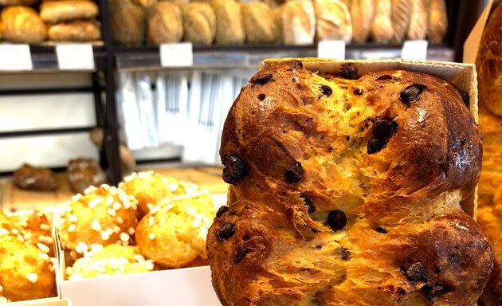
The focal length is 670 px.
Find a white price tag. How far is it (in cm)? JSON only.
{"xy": [75, 56], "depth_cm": 173.8}
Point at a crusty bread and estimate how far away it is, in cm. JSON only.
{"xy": [75, 31], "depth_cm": 175.0}
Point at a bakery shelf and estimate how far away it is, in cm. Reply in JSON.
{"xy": [259, 54], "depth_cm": 190.7}
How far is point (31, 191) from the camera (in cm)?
202.2
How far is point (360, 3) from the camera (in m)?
2.015
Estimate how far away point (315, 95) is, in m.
0.893
